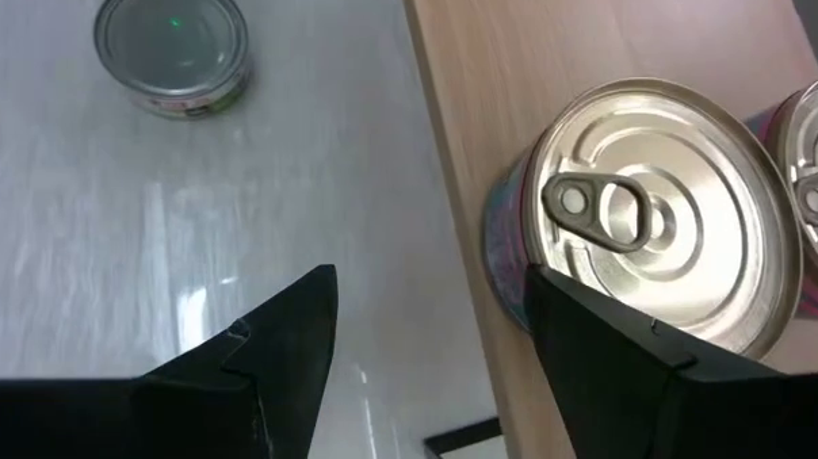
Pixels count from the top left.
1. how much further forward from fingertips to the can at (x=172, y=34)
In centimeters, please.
19
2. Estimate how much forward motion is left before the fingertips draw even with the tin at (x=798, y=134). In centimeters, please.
5
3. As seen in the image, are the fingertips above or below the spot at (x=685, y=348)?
above
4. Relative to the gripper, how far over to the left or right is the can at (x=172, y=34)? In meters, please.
0.15 left
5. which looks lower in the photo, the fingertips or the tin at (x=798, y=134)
the fingertips
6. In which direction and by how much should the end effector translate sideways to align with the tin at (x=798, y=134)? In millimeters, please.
124 right
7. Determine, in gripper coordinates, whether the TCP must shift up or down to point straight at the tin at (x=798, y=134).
up
